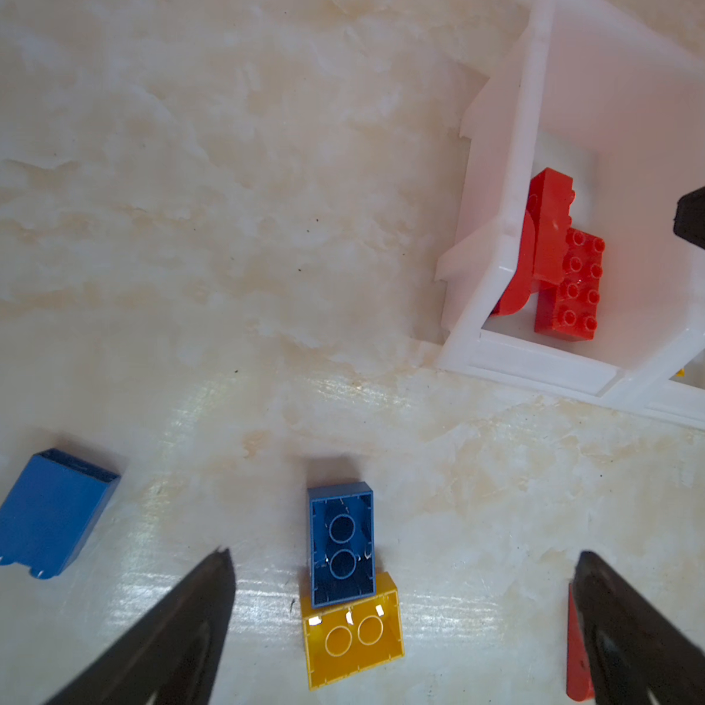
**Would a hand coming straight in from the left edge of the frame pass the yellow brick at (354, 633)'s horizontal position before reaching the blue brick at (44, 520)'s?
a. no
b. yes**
a.

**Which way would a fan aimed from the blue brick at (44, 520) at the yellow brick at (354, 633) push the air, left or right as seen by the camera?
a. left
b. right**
b.

